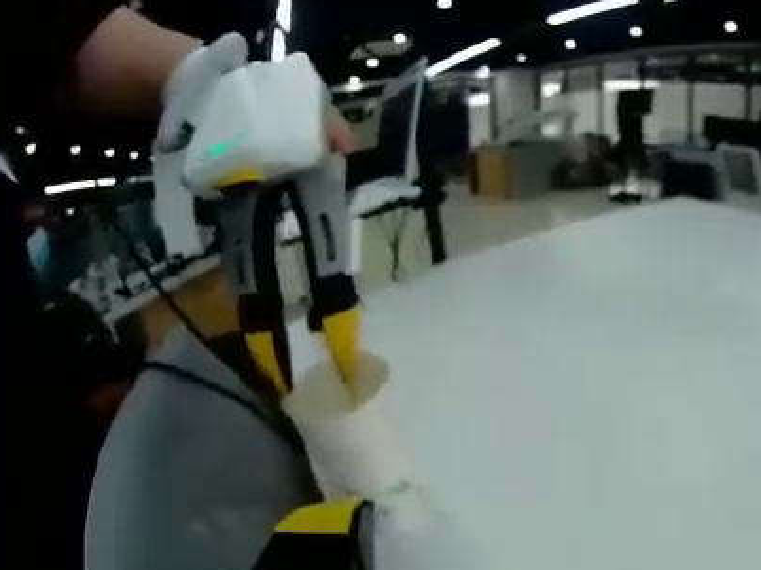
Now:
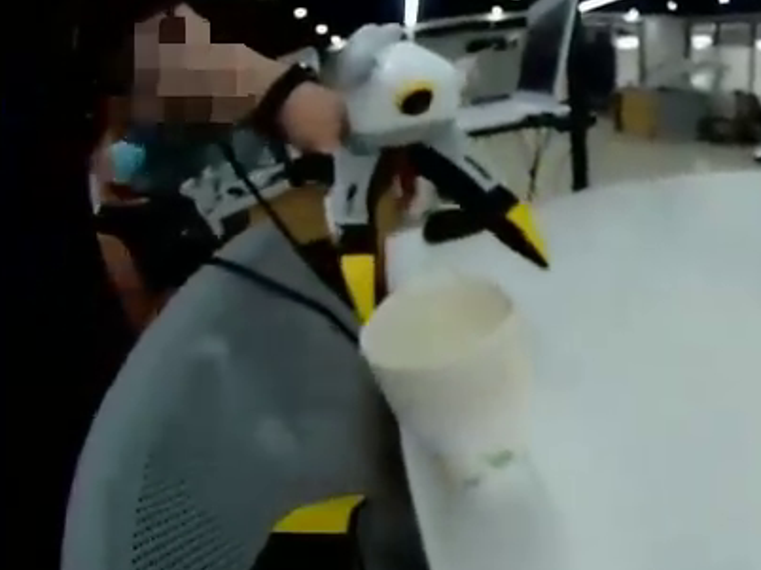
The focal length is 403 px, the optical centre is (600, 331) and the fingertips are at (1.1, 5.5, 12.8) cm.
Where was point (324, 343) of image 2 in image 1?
[248, 433]
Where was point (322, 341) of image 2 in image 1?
[247, 429]
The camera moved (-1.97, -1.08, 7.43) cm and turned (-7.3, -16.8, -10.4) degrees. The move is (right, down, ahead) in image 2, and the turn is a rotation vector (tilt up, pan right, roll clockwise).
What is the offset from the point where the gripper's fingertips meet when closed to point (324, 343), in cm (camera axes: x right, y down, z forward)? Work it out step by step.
In image 1: (248, 433)
Lens distortion: too large to triangulate
Estimated depth ≈ 25.4 cm
Right of the camera ≈ -21.0 cm
Down from the camera ≈ 0.9 cm
From the fingertips = (right, down, depth) - fingertips = (-21.0, 0.9, 25.4) - (1.1, 5.5, 12.8) = (-22.1, -4.6, 12.6) cm
Between the fingers? no
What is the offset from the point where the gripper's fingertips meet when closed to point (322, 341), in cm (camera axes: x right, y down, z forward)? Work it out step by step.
In image 1: (247, 429)
Lens distortion: too large to triangulate
Estimated depth ≈ 25.2 cm
Right of the camera ≈ -21.1 cm
Down from the camera ≈ 0.8 cm
From the fingertips = (right, down, depth) - fingertips = (-21.1, 0.8, 25.2) - (1.1, 5.5, 12.8) = (-22.2, -4.7, 12.4) cm
Between the fingers? no
